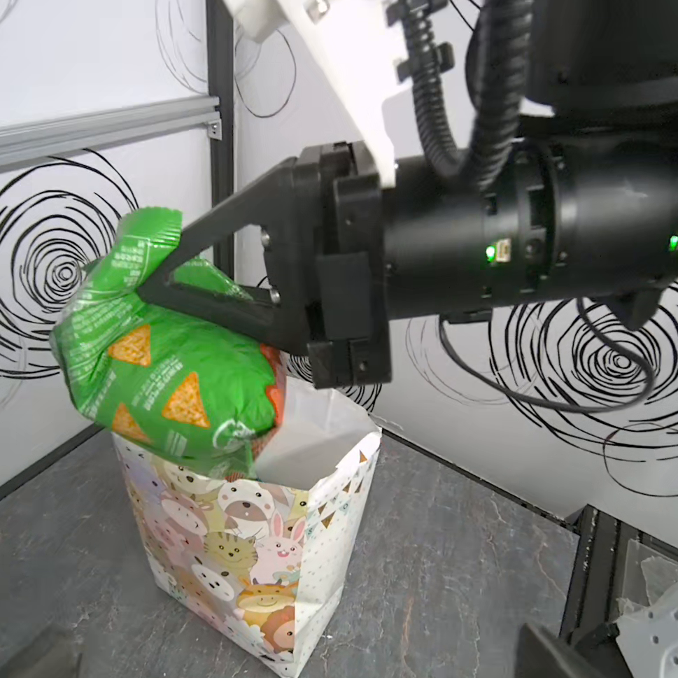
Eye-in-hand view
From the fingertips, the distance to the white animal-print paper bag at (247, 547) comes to 32.7 centimeters.
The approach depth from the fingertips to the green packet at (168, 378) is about 9.3 centimeters.
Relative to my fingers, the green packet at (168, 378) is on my left.
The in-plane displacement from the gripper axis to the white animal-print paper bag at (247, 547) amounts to 4.3 centimeters left and 22.0 centimeters down.
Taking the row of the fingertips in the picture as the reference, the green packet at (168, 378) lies above it.
